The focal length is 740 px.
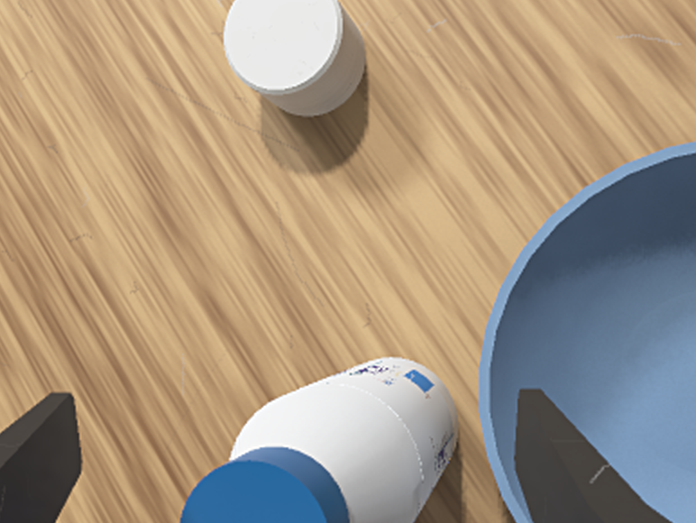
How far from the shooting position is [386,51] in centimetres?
26.4

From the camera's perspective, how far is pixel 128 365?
28.6 cm

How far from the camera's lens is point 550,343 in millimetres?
230

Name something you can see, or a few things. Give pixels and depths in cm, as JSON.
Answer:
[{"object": "bottle", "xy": [318, 491], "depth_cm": 13.5}, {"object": "cylinder", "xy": [294, 44], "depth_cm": 23.7}]

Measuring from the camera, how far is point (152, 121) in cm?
28.8

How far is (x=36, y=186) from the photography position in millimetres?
300
